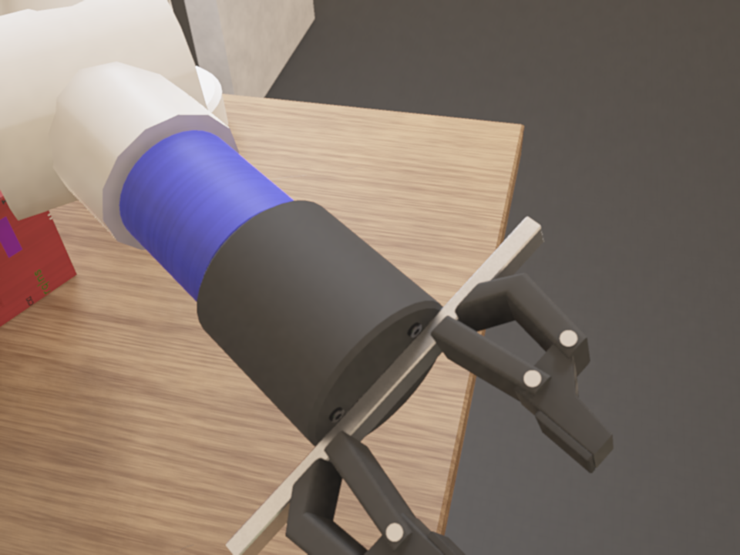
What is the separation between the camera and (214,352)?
0.424m

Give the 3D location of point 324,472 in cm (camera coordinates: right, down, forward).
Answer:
(-1.3, 5.8, 22.8)

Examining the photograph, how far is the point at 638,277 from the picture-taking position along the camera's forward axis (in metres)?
1.412

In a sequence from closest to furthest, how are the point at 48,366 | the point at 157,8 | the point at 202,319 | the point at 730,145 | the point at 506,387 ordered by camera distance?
the point at 506,387 → the point at 202,319 → the point at 157,8 → the point at 48,366 → the point at 730,145

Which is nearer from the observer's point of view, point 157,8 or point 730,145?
point 157,8

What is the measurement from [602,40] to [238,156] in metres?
1.959

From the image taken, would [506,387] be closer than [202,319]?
Yes

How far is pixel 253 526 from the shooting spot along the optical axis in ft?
0.745

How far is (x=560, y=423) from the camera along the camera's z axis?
0.681 ft

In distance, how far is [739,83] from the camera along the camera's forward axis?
185.3 centimetres

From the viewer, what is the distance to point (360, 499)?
213 mm

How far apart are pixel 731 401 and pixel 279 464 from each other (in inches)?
41.07

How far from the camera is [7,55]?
28.4 centimetres

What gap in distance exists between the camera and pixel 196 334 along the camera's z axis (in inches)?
17.10

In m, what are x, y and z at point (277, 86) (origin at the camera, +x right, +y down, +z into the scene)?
(-0.234, -0.480, 1.940)

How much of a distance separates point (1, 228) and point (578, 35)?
6.258 ft

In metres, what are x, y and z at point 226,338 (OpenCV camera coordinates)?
(-0.045, 0.019, 0.241)

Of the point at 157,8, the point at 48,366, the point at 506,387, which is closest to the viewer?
the point at 506,387

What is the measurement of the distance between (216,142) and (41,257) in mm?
218

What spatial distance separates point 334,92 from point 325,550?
1782 mm

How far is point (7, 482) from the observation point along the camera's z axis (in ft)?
1.220

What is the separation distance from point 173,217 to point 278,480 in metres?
0.161

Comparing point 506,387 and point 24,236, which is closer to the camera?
point 506,387
